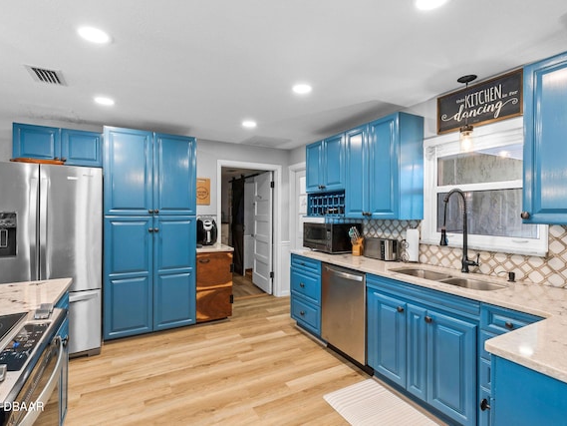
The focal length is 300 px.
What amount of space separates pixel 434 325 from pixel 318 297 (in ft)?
4.40

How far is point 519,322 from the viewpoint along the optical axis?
1.59 m

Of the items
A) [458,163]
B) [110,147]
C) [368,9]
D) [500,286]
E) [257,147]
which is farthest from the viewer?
[257,147]

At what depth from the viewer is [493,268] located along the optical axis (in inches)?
91.0

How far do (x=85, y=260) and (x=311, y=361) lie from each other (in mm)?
2360

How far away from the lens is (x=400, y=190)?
271cm

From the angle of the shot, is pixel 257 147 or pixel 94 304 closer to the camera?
pixel 94 304

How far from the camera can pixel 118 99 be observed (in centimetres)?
279

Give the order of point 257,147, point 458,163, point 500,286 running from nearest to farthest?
point 500,286, point 458,163, point 257,147

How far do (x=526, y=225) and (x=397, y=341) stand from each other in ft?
4.06

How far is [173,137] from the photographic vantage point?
348cm

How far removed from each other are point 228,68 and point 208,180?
226 cm

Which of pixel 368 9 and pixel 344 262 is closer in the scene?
pixel 368 9

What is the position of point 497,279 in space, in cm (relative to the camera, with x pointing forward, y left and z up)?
(221, -155, -48)

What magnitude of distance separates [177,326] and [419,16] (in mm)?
3601

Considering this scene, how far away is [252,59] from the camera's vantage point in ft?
6.83

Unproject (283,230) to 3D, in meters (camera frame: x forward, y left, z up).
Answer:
(4.92, 0.00, -0.29)

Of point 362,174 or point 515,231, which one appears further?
point 362,174

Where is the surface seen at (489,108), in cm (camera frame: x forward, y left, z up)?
(234, -158, 80)

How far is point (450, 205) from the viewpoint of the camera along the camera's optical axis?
2.68 m

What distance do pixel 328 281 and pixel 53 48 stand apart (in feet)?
9.20

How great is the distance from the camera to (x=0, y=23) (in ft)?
5.50

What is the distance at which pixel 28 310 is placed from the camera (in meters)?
1.48
